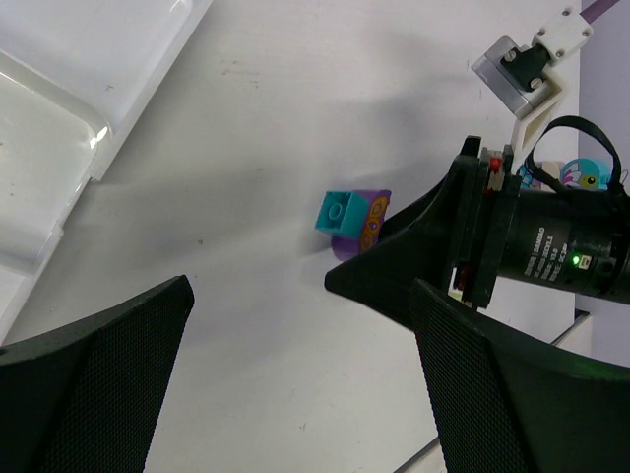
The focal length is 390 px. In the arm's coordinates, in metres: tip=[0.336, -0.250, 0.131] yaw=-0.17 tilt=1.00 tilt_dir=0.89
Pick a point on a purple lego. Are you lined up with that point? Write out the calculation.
Purple lego: at (346, 248)
Where the gripper would land if lowered vertically: (192, 256)
Error right in the image ≈ 0.111 m
Error up in the image ≈ 0.003 m
Image right, in the arm's axes = (cos(yaw), sin(yaw)) = (cos(-0.17), sin(-0.17)) = (0.986, -0.169)
Image up, in the arm's axes = (-sin(yaw), cos(yaw)) = (0.169, 0.986)
Move = error right × image right + error up × image up = 0.111 × (0.986, -0.169) + 0.003 × (0.169, 0.986) = (0.110, -0.016) m
Target = tip + move = (0.336, -0.250) + (0.110, -0.016) = (0.446, -0.266) m
Length of the move = √(0.110² + (-0.016)²) = 0.111 m
Lined up (within 0.02 m)? 0.111 ≥ 0.02, so no
